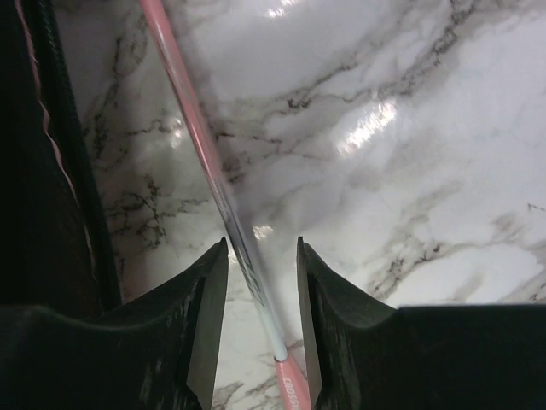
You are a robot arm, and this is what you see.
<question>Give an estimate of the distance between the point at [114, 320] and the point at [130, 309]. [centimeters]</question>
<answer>1.0 centimeters.</answer>
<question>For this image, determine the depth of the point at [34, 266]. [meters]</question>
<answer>0.124 meters.</answer>
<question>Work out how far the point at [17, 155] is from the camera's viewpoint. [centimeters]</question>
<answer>10.9 centimeters.</answer>
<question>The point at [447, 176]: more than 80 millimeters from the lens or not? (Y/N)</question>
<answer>Y.</answer>
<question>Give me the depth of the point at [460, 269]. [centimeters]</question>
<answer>17.4 centimeters.</answer>
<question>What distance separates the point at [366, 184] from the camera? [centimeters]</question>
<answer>15.3 centimeters.</answer>
